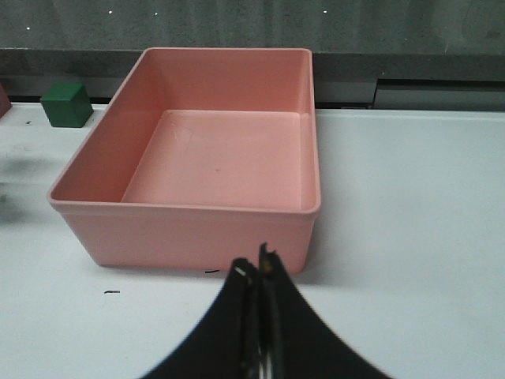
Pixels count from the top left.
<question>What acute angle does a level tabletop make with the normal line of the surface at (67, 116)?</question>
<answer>Approximately 0 deg</answer>
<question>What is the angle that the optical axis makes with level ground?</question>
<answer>Approximately 44 deg</answer>
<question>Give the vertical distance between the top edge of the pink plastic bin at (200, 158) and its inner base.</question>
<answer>Approximately 10.0 cm</answer>
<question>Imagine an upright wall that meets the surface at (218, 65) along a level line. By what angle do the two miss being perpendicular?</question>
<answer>Approximately 88 deg</answer>
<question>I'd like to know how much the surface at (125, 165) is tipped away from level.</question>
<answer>Approximately 87 deg</answer>
